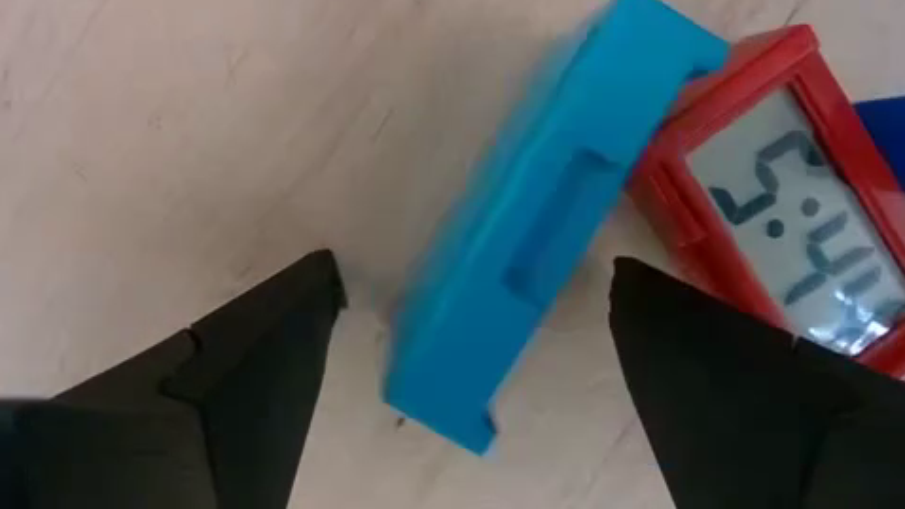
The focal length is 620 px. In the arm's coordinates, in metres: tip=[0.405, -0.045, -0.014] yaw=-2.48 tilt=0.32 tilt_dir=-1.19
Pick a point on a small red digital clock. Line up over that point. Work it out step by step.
Small red digital clock: at (788, 228)
Where the gripper would land: (467, 281)
Gap right in the picture ≈ 0.049 m
Gap up in the picture ≈ 0.011 m
Picture right, in the arm's axes = (cos(yaw), sin(yaw)) = (cos(-2.48), sin(-2.48)) = (-0.789, -0.614)
Picture up, in the arm's axes = (-sin(yaw), cos(yaw)) = (0.614, -0.789)
Move = gap right × picture right + gap up × picture up = 0.049 × (-0.789, -0.614) + 0.011 × (0.614, -0.789) = (-0.032, -0.039) m
Target = tip + move = (0.405, -0.045) + (-0.032, -0.039) = (0.373, -0.084) m
Distance to move = √((-0.032)² + (-0.039)²) = 0.050 m
Lined up to begin with (within 0.02 m)? 0.050 ≥ 0.02, so no
